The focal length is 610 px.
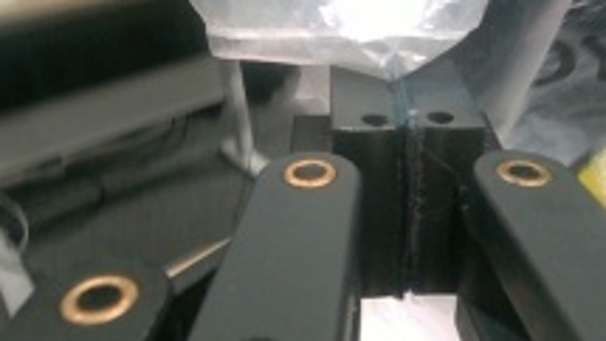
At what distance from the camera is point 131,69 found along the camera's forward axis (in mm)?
1684

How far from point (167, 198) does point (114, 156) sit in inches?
13.53

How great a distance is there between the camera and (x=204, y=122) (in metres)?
2.100

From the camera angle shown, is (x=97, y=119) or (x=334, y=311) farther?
(x=97, y=119)

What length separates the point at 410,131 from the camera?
0.303 feet

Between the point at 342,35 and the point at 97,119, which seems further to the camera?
the point at 97,119

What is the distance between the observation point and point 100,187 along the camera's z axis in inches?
75.66

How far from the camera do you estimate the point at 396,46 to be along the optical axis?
11.2cm

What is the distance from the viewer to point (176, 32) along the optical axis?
1.710m

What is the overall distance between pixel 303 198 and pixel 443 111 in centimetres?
3.2

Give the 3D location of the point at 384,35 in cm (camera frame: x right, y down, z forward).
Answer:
(1.6, -2.5, 11.2)

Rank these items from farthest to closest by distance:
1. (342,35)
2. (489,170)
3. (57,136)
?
(57,136), (342,35), (489,170)

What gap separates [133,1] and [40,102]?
22.72 inches

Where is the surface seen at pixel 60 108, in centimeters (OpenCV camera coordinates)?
(-62.5, -16.4, 162.3)

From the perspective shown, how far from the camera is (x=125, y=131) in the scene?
174.1cm

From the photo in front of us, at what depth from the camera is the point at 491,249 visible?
0.246 ft

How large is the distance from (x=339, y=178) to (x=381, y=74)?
38mm

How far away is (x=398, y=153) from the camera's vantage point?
0.093 m

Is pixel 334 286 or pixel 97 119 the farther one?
pixel 97 119

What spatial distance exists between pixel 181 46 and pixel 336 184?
1728 millimetres

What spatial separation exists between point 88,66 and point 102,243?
0.476 metres

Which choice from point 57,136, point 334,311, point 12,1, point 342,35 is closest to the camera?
point 334,311

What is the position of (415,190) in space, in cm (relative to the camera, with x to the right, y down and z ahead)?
(1.7, 0.3, 9.3)
